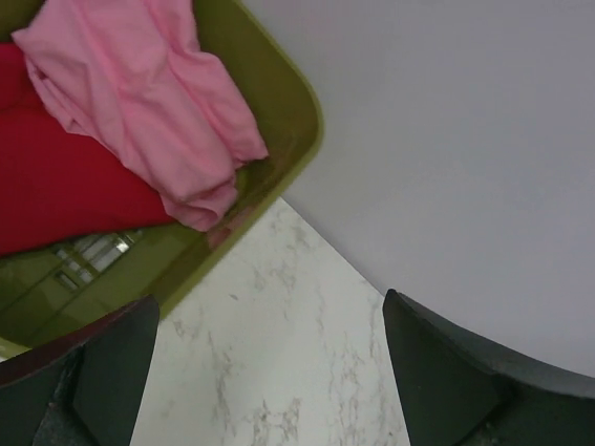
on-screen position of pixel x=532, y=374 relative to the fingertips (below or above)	Below
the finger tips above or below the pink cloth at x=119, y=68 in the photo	Below
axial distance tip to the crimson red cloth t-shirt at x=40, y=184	217 millimetres
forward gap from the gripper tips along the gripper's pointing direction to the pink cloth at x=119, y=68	323 millimetres
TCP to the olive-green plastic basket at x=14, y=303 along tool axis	116 millimetres
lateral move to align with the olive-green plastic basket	Left: 229 millimetres
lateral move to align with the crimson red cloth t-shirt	Left: 219 millimetres
